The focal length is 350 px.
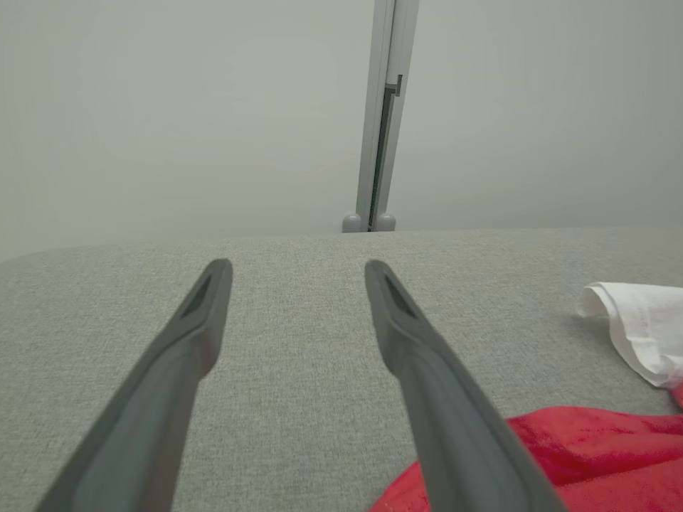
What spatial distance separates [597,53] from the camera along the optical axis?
0.597 metres

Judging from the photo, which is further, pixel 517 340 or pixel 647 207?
pixel 647 207

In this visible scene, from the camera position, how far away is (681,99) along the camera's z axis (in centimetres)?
65.9

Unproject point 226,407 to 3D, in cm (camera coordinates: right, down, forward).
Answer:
(-7.0, 9.2, 20.6)

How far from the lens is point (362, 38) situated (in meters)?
0.541

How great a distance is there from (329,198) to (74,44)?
0.491m

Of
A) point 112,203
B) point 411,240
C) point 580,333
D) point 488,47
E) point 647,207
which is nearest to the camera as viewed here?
point 580,333

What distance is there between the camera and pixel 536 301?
0.302 m

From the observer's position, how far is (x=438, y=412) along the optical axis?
66mm

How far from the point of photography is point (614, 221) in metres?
0.800

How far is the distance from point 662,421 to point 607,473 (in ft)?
0.218

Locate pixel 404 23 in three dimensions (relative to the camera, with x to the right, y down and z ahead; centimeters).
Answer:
(9.9, -36.6, 54.1)

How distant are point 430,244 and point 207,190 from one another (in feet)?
1.472

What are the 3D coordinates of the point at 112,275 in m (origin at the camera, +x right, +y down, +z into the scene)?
(-0.224, 0.020, 0.318)

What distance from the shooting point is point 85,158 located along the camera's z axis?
0.576 m

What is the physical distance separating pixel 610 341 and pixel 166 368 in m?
0.308

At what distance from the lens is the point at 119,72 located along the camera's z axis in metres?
0.513

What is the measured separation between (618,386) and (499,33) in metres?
0.556

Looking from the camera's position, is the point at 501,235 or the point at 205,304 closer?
the point at 205,304

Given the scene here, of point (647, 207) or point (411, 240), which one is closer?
point (411, 240)

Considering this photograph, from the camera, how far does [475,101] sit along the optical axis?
618 mm

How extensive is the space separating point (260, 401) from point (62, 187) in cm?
65.0

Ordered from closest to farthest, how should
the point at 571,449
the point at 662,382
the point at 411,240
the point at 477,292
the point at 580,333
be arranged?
the point at 571,449, the point at 662,382, the point at 580,333, the point at 477,292, the point at 411,240
